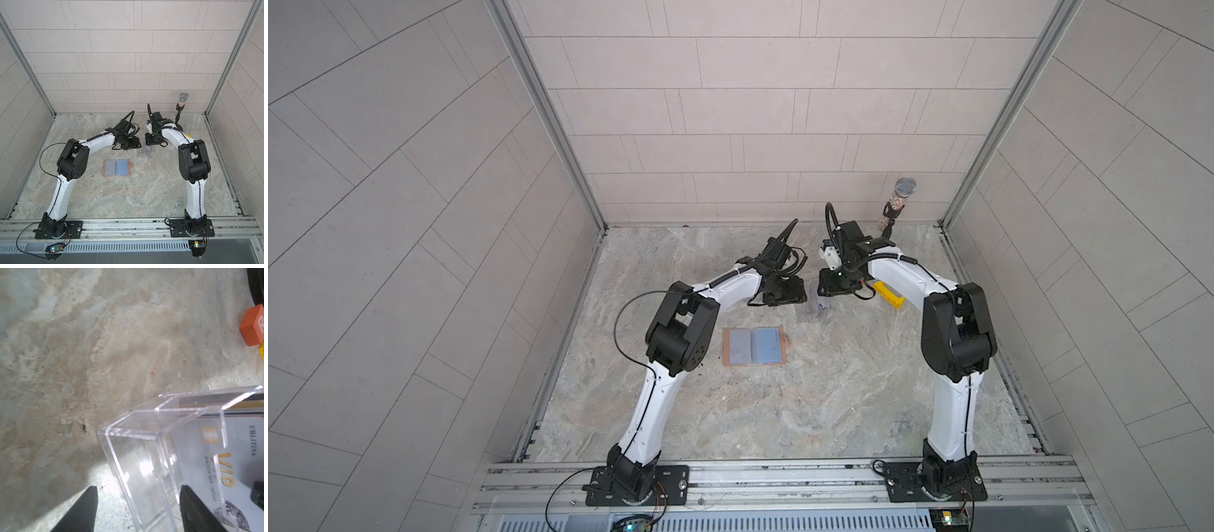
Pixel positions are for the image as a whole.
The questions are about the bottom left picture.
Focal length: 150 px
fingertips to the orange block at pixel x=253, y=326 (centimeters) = 21
